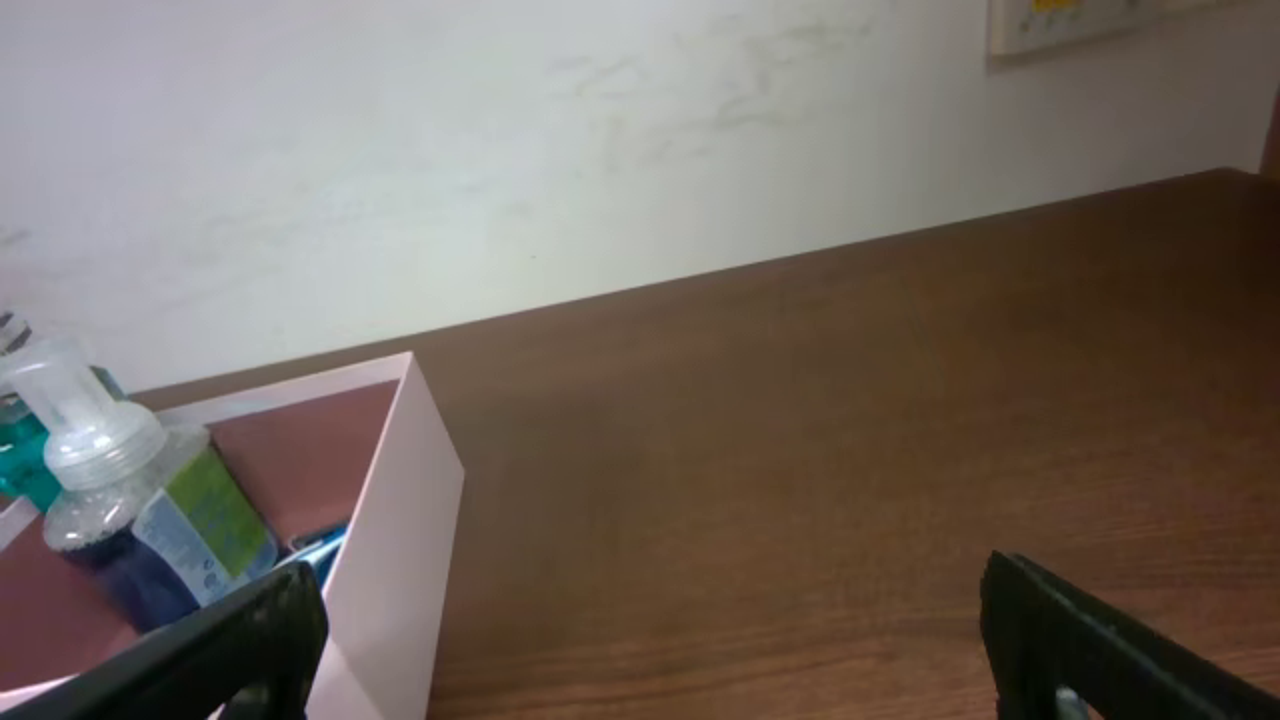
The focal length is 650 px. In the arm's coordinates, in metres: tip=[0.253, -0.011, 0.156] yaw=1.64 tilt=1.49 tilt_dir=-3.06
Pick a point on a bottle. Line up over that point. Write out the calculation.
Bottle: pixel (121, 491)
Where the gripper would land: below the picture
Error right in the picture ≈ -0.246 m
Error up in the picture ≈ 0.153 m
Picture right, in the arm's axes = (cos(yaw), sin(yaw)) = (cos(1.64), sin(1.64)) = (-0.069, 0.998)
Picture up, in the arm's axes = (-sin(yaw), cos(yaw)) = (-0.998, -0.069)
Move = error right · picture right + error up · picture up = -0.246 · (-0.069, 0.998) + 0.153 · (-0.998, -0.069) = (-0.136, -0.256) m
Goal = tip + move = (0.253, -0.011) + (-0.136, -0.256) = (0.117, -0.267) m
Distance to move = √((-0.136)² + (-0.256)²) = 0.290 m
Already lined up (within 0.02 m)? 0.290 ≥ 0.02, so no
